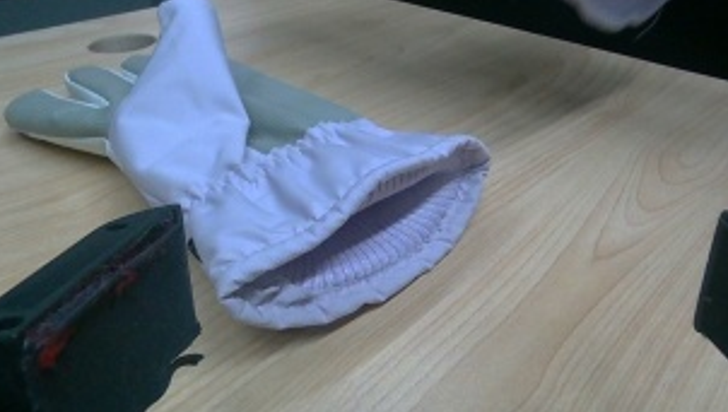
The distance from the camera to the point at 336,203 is 168 mm.
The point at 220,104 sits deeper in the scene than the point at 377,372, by 69 mm.
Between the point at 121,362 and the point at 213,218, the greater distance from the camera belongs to the point at 213,218.
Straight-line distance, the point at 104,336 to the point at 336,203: 103 mm.
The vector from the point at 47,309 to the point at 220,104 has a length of 177 mm.
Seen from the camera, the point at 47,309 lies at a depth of 63 mm.
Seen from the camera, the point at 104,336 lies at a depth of 70 mm.
